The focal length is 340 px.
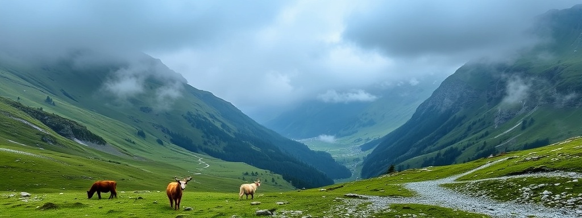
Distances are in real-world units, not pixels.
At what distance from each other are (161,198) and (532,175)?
49689mm

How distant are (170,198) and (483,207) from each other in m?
31.6

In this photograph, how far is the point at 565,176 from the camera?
38.6 meters

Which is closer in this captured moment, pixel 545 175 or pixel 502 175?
pixel 545 175

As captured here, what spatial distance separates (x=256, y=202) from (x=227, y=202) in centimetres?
522

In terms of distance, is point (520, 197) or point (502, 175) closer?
point (520, 197)

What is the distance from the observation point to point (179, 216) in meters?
30.4

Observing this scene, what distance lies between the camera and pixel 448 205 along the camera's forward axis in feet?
118

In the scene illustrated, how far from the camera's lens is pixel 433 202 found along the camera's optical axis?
127 feet

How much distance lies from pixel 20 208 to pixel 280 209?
29.5 meters

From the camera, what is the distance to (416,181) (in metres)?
76.3

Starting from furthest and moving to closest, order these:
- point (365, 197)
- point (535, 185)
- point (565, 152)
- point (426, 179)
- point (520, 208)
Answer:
point (426, 179), point (565, 152), point (365, 197), point (535, 185), point (520, 208)

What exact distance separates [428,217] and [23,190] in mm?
89626

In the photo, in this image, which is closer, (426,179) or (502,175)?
(502,175)

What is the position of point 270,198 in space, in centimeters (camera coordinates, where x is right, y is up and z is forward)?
(-274, -1215, 4606)

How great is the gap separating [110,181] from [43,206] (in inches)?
391

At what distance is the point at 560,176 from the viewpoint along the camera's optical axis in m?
39.7

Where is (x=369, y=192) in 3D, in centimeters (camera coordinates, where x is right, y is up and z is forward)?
(1330, -1417, 5778)

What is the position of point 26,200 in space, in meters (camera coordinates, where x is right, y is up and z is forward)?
(-36.34, -12.53, 46.62)

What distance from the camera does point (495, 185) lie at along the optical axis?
144 feet

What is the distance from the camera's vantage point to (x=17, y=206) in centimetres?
4003

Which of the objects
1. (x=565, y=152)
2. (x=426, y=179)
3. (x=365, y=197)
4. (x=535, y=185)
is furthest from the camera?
(x=426, y=179)

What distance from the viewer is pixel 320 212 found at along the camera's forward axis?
32.6 metres
